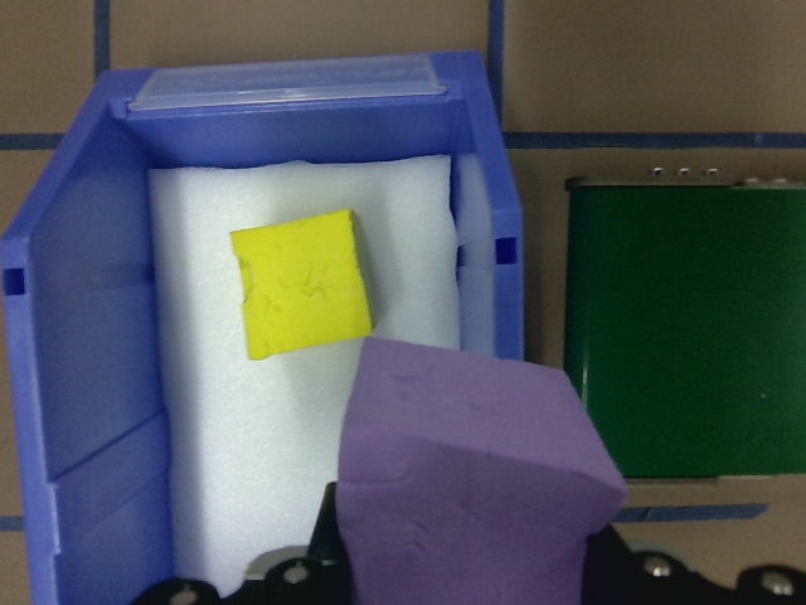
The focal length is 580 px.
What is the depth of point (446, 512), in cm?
12.2
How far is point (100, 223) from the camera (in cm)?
27.9
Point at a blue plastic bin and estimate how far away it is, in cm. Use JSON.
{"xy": [77, 245], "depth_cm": 26.0}
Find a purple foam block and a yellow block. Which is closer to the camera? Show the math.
Purple foam block: pixel (480, 478), depth ~ 12.0 cm
Yellow block: pixel (300, 274), depth ~ 27.2 cm
Depths: 12.0 < 27.2
Answer: purple foam block
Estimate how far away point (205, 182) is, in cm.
32.7
